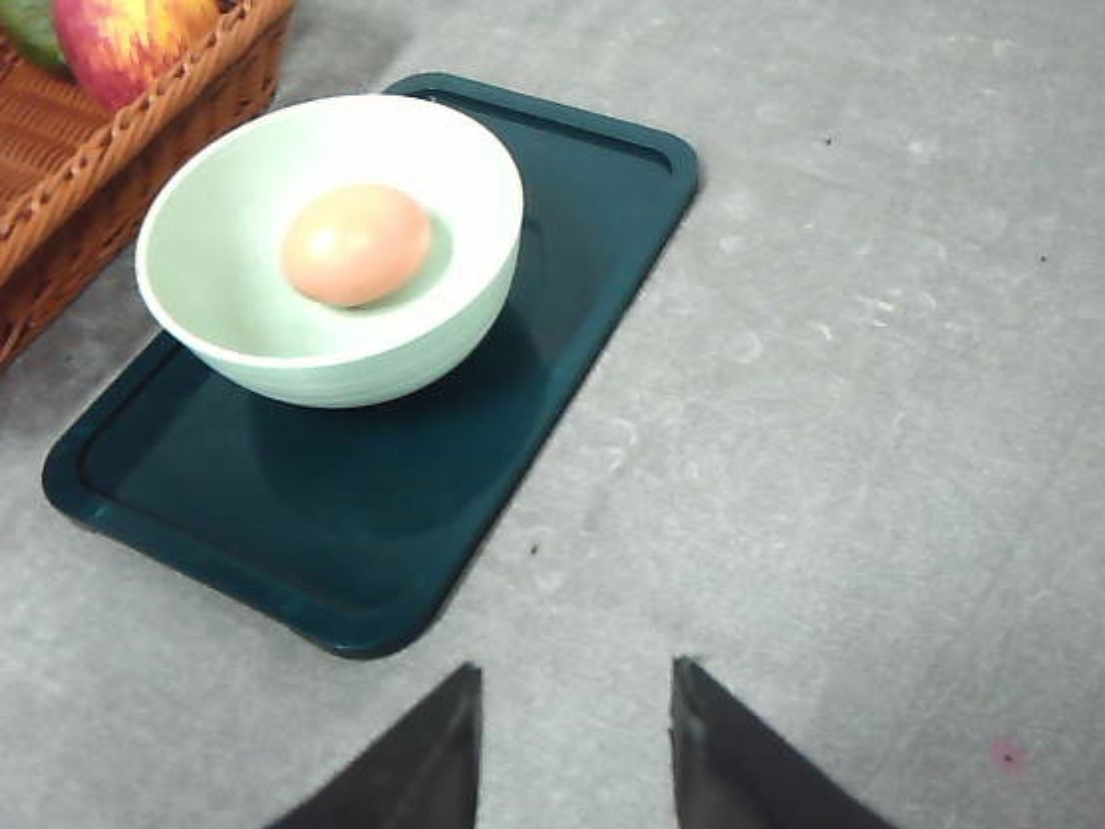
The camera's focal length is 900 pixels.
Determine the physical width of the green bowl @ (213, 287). 127 millimetres
